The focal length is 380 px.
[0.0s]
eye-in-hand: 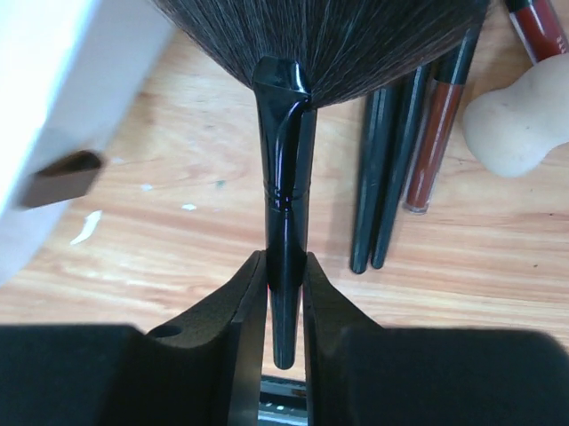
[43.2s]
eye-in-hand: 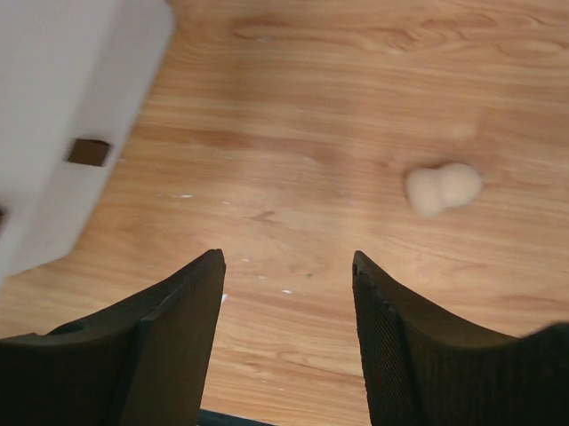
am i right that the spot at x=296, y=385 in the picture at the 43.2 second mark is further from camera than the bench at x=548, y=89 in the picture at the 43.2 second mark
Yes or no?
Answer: Yes.
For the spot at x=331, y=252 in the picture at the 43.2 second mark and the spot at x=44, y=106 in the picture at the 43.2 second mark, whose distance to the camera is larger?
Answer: spot at x=331, y=252 in the picture at the 43.2 second mark
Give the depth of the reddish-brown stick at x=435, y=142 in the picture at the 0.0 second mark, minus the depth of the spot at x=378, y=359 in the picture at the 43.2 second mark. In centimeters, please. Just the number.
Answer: 7.7
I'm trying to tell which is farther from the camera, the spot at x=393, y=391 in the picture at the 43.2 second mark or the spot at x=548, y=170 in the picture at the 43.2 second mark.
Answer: spot at x=548, y=170 in the picture at the 43.2 second mark
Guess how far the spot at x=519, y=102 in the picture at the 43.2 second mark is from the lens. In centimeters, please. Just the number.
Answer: 28.5
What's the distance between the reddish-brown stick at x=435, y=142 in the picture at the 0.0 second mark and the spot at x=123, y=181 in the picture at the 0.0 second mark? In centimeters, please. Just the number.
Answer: 16.9
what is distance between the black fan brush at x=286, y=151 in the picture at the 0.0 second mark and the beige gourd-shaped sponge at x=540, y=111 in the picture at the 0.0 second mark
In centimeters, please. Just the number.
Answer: 10.1
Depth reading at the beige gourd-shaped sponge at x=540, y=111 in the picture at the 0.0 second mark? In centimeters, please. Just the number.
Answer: 13.6
